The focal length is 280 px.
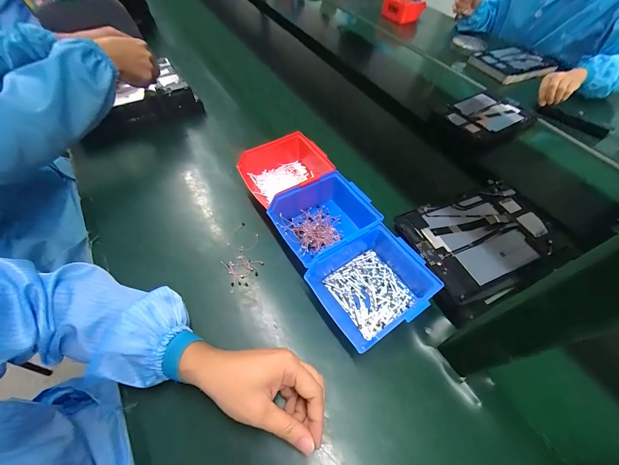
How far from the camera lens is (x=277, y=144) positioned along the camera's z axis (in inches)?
19.45

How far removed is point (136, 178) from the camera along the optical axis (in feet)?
1.854

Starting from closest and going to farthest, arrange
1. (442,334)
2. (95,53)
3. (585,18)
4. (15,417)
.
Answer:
(15,417) → (442,334) → (95,53) → (585,18)

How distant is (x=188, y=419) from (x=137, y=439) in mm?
54

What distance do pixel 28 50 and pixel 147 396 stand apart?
73.2cm

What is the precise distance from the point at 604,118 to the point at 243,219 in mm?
1096

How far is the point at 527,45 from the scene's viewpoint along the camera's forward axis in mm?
924

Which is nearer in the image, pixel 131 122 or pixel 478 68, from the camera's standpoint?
pixel 131 122

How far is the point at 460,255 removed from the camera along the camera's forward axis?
404mm

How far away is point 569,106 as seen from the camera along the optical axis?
82.8 centimetres

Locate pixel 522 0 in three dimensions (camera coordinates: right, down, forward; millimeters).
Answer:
(705, -767, 921)

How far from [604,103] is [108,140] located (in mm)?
1319

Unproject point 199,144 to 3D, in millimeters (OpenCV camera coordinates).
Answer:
(-231, -185, 585)

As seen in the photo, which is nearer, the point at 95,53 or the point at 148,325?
the point at 148,325

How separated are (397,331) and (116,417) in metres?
0.416

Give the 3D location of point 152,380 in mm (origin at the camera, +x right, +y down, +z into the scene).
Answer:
(-169, 159, 300)

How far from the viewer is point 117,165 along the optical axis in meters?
0.576

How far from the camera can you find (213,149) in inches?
22.81

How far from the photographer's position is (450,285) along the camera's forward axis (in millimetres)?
371

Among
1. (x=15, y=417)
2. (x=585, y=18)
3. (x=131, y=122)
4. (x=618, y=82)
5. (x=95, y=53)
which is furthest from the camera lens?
(x=585, y=18)

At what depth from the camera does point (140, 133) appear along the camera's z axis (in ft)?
1.989

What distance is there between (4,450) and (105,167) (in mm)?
483

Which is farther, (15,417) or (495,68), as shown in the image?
(495,68)
